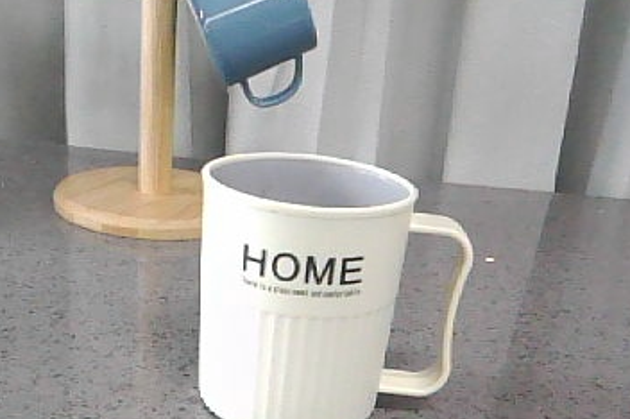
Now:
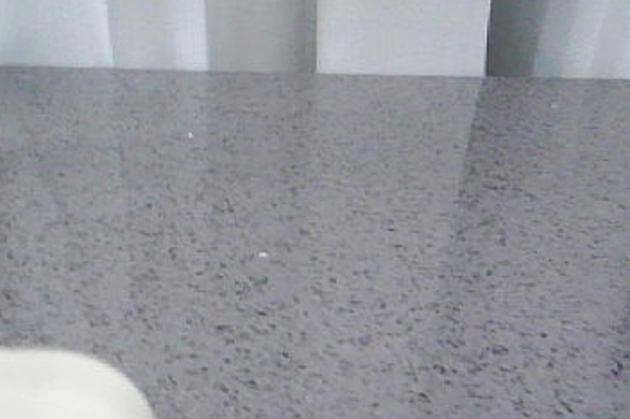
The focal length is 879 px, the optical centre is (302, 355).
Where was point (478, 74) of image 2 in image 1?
[550, 190]
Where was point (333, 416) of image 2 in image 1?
[484, 326]
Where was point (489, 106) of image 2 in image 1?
[558, 208]
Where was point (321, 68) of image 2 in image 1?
[446, 179]
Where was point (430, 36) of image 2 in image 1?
[519, 164]
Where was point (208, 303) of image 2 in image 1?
[409, 281]
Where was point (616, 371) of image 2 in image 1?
[629, 325]
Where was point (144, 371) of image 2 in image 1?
hidden
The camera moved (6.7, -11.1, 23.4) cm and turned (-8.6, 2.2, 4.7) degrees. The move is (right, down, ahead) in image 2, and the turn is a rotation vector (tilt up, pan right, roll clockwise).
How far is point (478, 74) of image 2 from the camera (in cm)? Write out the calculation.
In image 1: (550, 190)
Lens distortion: small
With the camera's turn undone = (550, 190) rotated by (8.6, -2.2, -4.7) degrees = (503, 31)
Disparity in y = 31 - 74 = -43 px
Pixels from centre = 31 - 355 = -324 px
Depth = (focal length × move down - pixels from centre × move ahead) / disparity = (879 × (-11.1) - (-324) × 23.4) / (-43) = (-9756.9 - (-7581.6)) / (-43) = -2175.3 / (-43) = 50.6 cm
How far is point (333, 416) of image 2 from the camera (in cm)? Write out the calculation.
In image 1: (484, 326)
Lens distortion: small
With the camera's turn undone = (484, 326) rotated by (8.6, -2.2, -4.7) degrees = (443, 179)
Disparity in y = 179 - 416 = -237 px
Pixels from centre = 179 - 355 = -176 px
Depth = (focal length × move down - pixels from centre × move ahead) / disparity = (879 × (-11.1) - (-176) × 23.4) / (-237) = (-9756.9 - (-4118.4)) / (-237) = -5638.5 / (-237) = 23.8 cm
